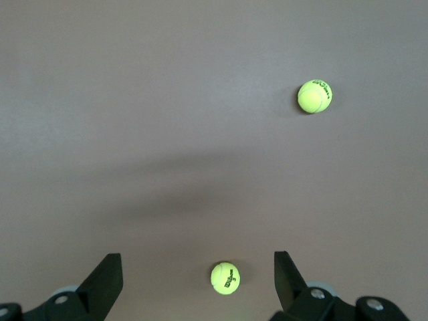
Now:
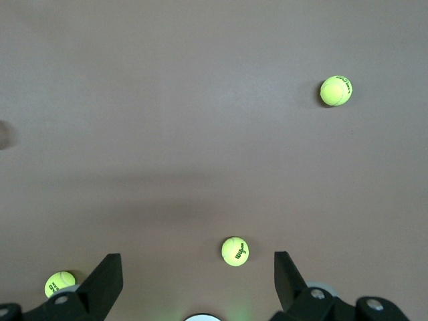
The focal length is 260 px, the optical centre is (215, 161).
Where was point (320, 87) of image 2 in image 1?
[297, 93]
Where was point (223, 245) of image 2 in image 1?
[212, 272]
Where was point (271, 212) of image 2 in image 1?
[260, 232]
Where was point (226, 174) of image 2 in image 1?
[206, 197]
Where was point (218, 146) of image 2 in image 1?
[194, 169]
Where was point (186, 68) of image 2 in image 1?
[149, 89]
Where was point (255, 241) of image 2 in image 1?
[246, 264]
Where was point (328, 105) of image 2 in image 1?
[308, 113]
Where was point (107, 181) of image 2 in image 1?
[83, 217]
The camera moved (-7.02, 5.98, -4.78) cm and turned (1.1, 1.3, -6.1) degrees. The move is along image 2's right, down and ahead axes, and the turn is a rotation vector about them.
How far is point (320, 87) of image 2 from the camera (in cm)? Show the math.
Same point in image 1: (297, 93)
Lens distortion: small
Without the rotation = (297, 93) rotated by (-1.1, -1.3, 6.1) degrees = (297, 107)
Parallax in x = 297 - 320 = -23 px
Pixels from centre = 297 - 215 = 82 px
Depth = (focal length * move right - pixels from centre * move ahead) / parallax = (260 * (-7.02) - 82 * (-4.78)) / (-23) = (-1825.2 - (-391.96)) / (-23) = -1433.24 / (-23) = 62.3 cm
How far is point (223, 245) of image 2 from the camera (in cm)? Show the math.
Same point in image 1: (212, 272)
Lens distortion: small
Without the rotation = (212, 272) rotated by (-1.1, -1.3, 6.1) degrees = (194, 277)
Parallax in y = 277 - 245 = 32 px
Pixels from centre = 277 - 161 = 116 px
Depth = (focal length * move down - pixels from centre * move ahead) / parallax = (260 * 5.98 - 116 * (-4.78)) / 32 = (1554.8 - (-554.48)) / 32 = 2109.28 / 32 = 65.9 cm
